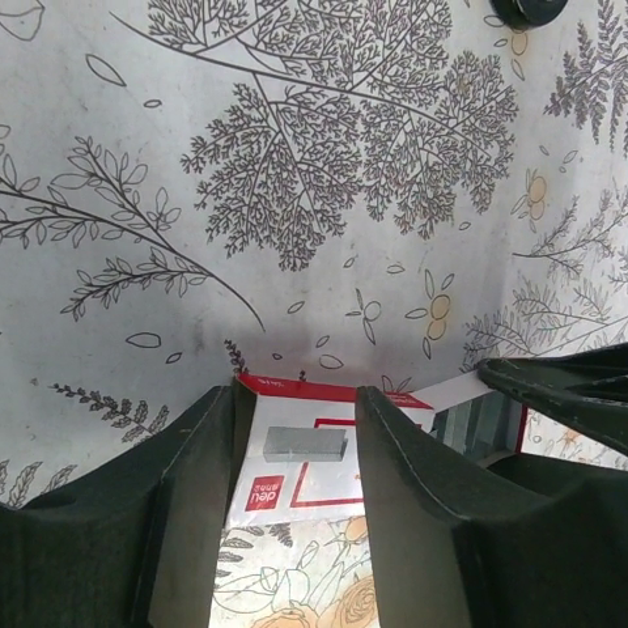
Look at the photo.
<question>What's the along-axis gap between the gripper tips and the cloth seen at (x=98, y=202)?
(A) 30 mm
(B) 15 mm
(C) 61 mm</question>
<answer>B</answer>
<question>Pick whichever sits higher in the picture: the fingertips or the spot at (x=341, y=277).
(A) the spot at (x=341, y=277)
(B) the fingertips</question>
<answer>A</answer>
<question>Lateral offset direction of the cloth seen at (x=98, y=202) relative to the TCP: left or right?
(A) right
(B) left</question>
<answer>B</answer>
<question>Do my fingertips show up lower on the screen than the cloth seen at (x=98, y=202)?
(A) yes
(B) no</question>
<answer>A</answer>
